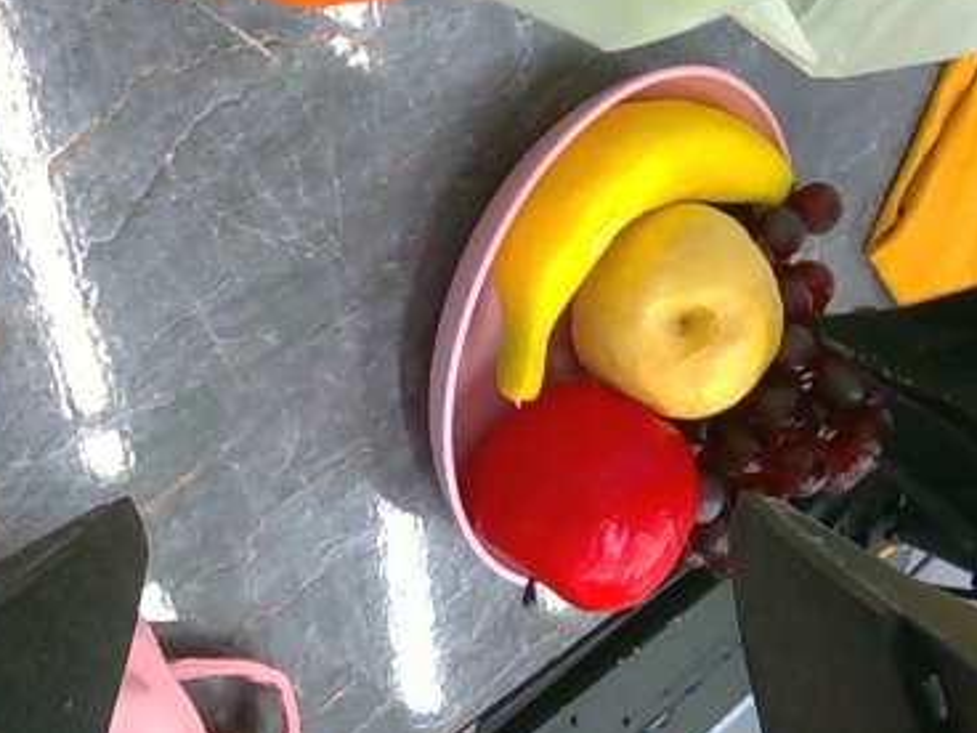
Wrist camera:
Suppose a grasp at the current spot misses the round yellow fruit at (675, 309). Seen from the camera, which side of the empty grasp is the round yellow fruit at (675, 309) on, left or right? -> right
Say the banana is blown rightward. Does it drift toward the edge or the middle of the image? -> the edge
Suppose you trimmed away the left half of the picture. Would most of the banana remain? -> yes
